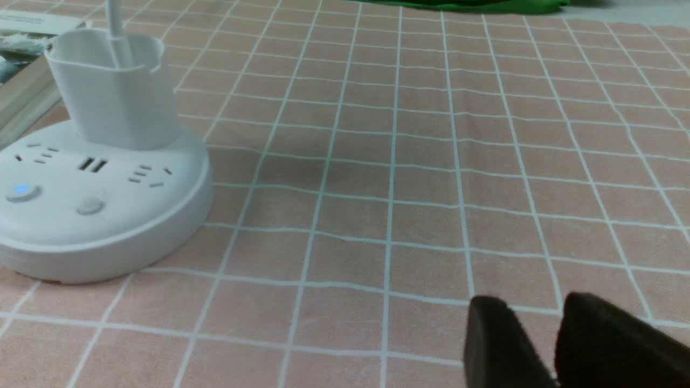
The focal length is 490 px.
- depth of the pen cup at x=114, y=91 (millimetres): 282
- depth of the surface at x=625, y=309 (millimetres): 274
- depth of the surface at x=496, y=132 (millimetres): 397
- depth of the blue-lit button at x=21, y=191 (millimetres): 273
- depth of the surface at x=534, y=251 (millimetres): 302
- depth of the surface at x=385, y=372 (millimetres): 239
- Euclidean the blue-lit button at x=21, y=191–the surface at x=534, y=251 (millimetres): 300
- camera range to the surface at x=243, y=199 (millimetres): 325
